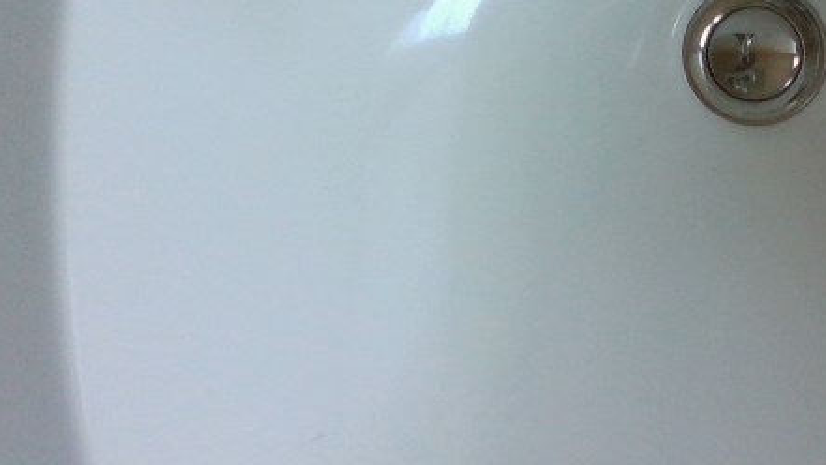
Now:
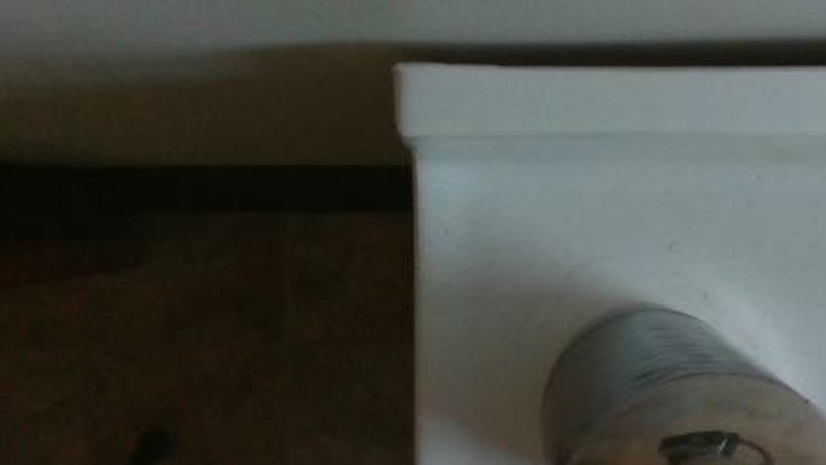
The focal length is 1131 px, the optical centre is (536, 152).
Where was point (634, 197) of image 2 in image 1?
out of view
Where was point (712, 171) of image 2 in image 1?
out of view
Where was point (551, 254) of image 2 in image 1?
out of view
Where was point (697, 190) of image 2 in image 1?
out of view
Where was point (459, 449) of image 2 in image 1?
out of view
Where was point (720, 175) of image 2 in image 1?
out of view
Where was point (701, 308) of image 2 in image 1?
out of view
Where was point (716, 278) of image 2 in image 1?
out of view
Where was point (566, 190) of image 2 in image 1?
out of view
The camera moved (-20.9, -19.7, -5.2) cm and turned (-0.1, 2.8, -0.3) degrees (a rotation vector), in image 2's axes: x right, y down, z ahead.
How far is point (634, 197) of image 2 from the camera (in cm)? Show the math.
Same point in image 1: out of view, so can't triangulate
Depth ~ 34.6 cm
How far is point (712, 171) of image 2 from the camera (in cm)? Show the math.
Same point in image 1: out of view, so can't triangulate
Depth ~ 34.6 cm
